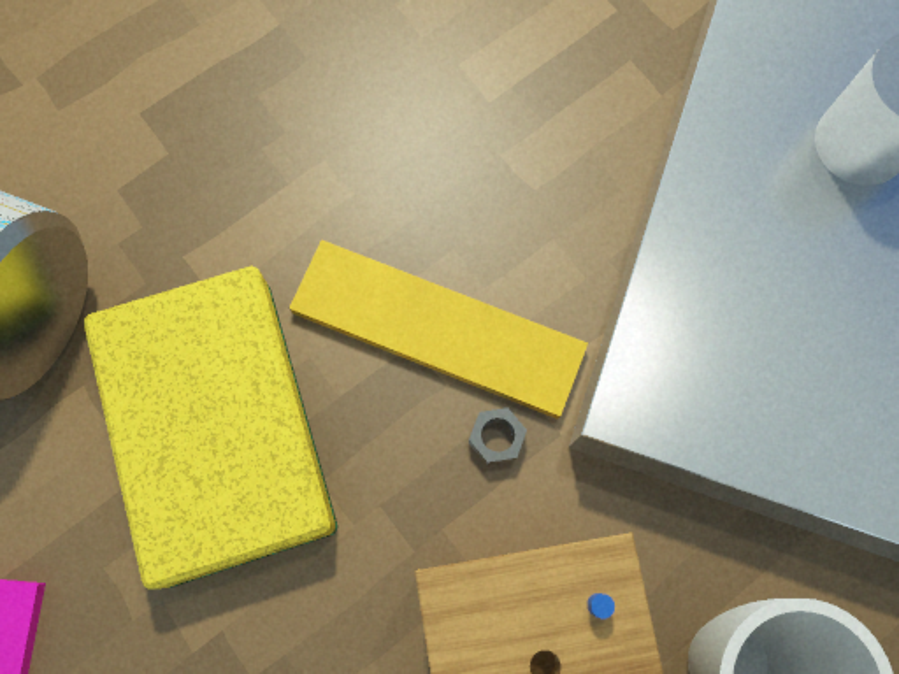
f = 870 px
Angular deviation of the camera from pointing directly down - 15°
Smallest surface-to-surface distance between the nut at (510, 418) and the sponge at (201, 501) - 5.7 centimeters
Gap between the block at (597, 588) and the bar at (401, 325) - 4.7 centimeters
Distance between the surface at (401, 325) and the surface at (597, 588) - 13.6 centimeters
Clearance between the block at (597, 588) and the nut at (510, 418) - 3.4 centimeters
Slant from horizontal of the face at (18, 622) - 0°
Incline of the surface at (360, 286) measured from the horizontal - 0°
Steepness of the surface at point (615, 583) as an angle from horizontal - 0°
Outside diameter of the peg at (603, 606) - 0.7 centimeters
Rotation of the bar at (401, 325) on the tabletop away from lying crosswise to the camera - 22°
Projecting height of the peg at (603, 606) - 0.8 centimeters
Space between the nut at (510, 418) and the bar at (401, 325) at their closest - 0.5 centimeters
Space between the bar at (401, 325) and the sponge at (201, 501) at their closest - 0.5 centimeters
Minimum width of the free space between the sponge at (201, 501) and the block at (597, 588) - 3.5 centimeters
